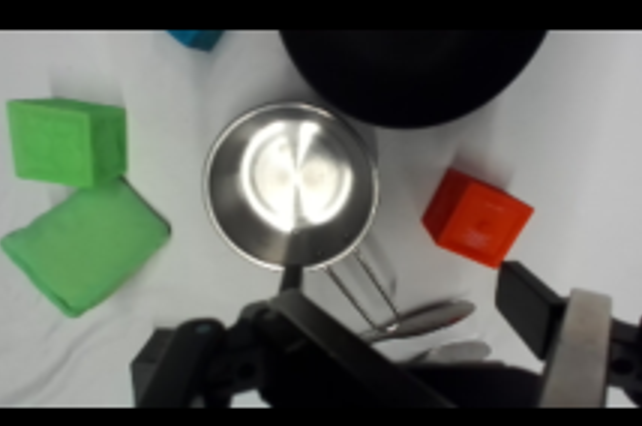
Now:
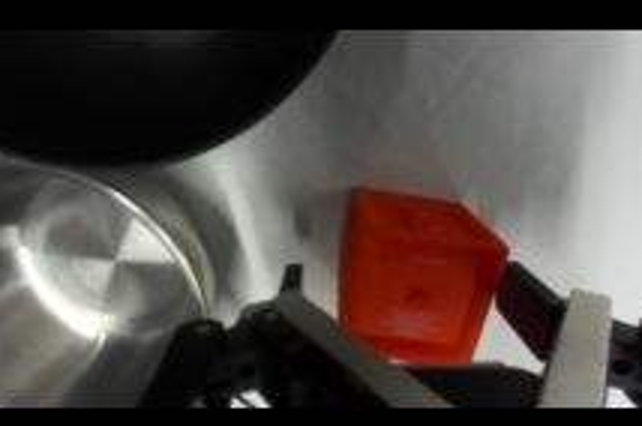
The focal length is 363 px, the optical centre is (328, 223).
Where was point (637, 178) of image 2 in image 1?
[589, 196]
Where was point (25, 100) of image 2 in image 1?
[330, 82]
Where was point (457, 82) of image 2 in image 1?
[516, 125]
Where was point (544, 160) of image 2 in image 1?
[547, 176]
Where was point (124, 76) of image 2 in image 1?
[358, 79]
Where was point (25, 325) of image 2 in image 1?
[236, 202]
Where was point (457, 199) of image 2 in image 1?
[499, 186]
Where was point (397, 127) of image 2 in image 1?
[480, 140]
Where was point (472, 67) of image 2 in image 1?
[525, 119]
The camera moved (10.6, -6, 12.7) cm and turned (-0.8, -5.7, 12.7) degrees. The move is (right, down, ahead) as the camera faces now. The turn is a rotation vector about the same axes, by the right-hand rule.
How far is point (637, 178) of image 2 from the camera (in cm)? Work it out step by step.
Same point in image 1: (589, 196)
Lens distortion: small
Without the rotation = (589, 196) rotated by (0.8, 5.7, -12.7) degrees = (634, 123)
Shift in y = 123 − 178 = -55 px
Pixels from centre = 123 − 223 = -100 px
Depth = (focal length × move down − pixels from centre × move ahead) ÷ shift = (363 × (-6) − (-100) × 12.7) ÷ (-55) = (-2178 − (-1270)) ÷ (-55) = -908 ÷ (-55) = 16.5 cm
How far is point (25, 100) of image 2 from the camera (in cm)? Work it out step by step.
Same point in image 1: (330, 82)
Lens distortion: small
Without the rotation = (330, 82) rotated by (0.8, 5.7, -12.7) degrees = (334, 75)
Shift in x = 334 − 25 = 309 px
Pixels from centre = 334 − 328 = 6 px
Depth = (focal length × move right − pixels from centre × move ahead) ÷ shift = (363 × 10.6 − 6 × 12.7) ÷ 309 = (3847.8 − 76.2) ÷ 309 = 3771.6 ÷ 309 = 12.2 cm
